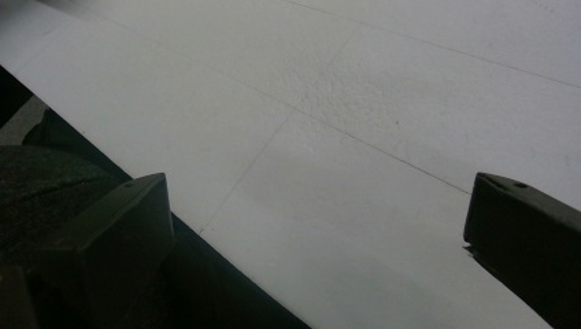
- does the surface at column 441, row 195 sit closer to the lens than the surface at column 58, row 202 does
= yes
- quick q: the surface at column 232, row 169 farther from cam than the surface at column 270, row 21?
= no
- Has the surface at column 459, row 106 got more than 10 centimeters of space between it and the camera?
= yes
- what depth is the surface at column 78, row 67 at
(in centimetres)
= 29.9
